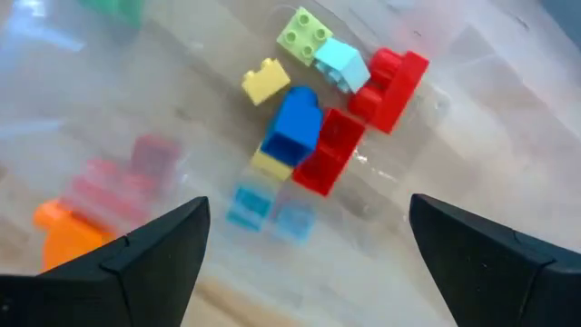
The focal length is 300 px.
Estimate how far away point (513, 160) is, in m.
0.278
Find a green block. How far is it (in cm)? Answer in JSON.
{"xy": [305, 34], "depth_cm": 22.5}
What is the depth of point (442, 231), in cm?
8.8
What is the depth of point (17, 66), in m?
0.237
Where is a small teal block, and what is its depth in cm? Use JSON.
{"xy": [339, 64], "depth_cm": 21.7}
